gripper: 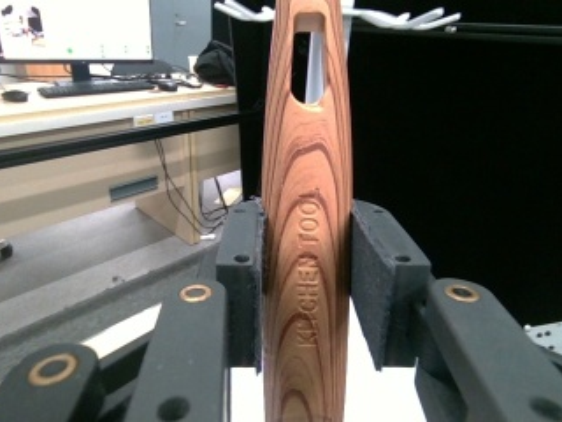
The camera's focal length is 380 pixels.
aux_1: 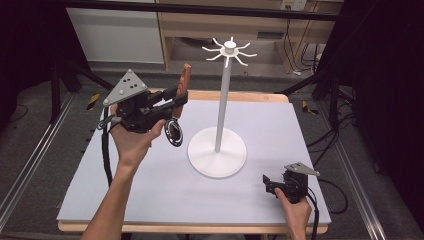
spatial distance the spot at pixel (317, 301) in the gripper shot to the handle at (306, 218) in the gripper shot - 0.02 m.
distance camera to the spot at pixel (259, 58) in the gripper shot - 1.38 m.
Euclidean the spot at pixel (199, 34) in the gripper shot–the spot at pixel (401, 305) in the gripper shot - 4.82 m.
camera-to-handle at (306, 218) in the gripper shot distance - 0.10 m.
